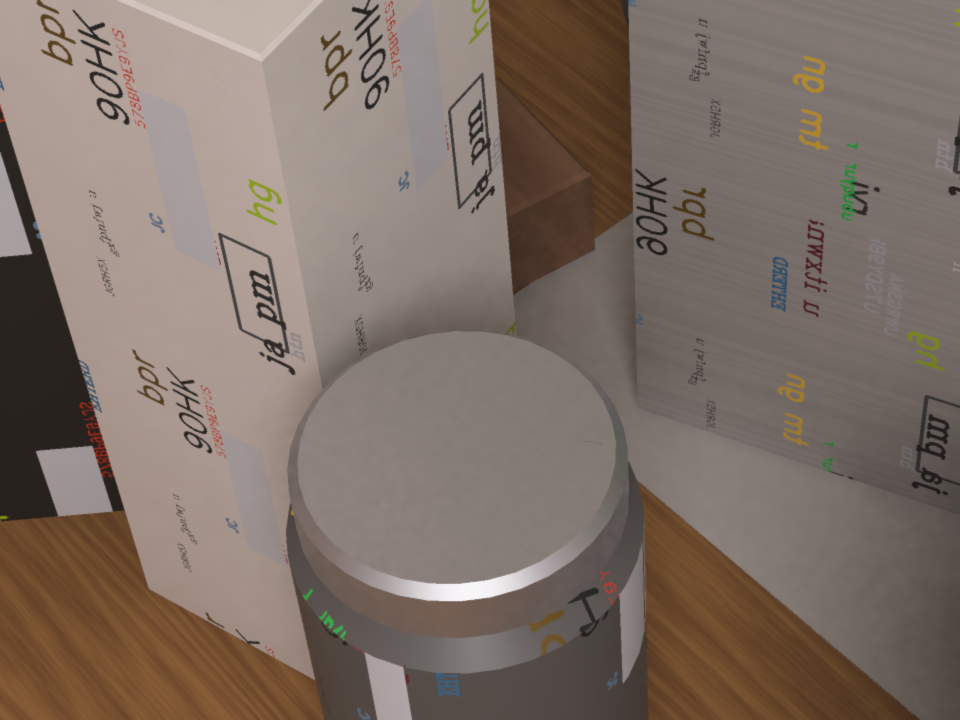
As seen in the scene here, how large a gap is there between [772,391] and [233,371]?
156 millimetres

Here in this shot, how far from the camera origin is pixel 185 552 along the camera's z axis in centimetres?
54.4

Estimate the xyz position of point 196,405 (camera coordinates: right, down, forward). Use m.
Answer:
(-0.059, 0.009, 0.488)

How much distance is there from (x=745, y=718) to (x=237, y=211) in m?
0.190

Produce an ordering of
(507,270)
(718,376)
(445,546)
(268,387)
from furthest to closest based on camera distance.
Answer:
1. (718,376)
2. (507,270)
3. (268,387)
4. (445,546)

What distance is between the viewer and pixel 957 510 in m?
0.568

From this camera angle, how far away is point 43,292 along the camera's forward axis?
52.5 centimetres

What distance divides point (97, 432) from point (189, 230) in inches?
5.38

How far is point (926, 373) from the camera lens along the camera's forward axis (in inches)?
21.13

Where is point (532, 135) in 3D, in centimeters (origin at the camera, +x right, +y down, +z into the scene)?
(1.4, -5.9, 62.0)

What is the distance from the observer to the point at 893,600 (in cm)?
55.6

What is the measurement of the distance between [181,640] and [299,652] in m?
0.034

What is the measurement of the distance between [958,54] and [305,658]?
20.5 cm

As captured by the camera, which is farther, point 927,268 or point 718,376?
point 718,376

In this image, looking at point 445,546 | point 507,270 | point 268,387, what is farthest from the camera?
point 507,270

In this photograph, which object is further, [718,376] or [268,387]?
[718,376]

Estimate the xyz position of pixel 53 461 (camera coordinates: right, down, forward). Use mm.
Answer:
(-104, 25, 571)

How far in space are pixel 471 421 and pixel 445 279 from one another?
7.7 centimetres

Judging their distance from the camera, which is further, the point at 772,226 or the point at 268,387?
the point at 772,226

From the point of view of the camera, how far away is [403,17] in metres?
0.421

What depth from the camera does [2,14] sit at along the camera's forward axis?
424 mm

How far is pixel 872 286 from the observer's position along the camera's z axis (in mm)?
523

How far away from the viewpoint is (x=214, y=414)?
486 mm
